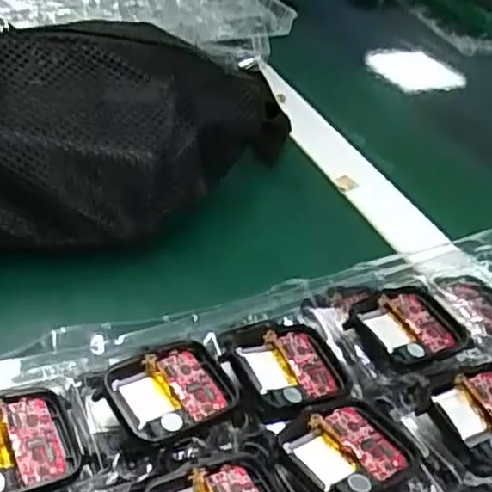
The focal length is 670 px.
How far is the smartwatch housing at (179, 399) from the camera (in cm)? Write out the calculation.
Endpoints: (117, 418), (223, 369)
True span ≈ 4.2 cm
Span in the image = √((223 − 117)² + (418 − 369)²) = 117 px
Distance = focal length × true span / span in the image = 670 × 4.2 / 117 = 24.1 cm
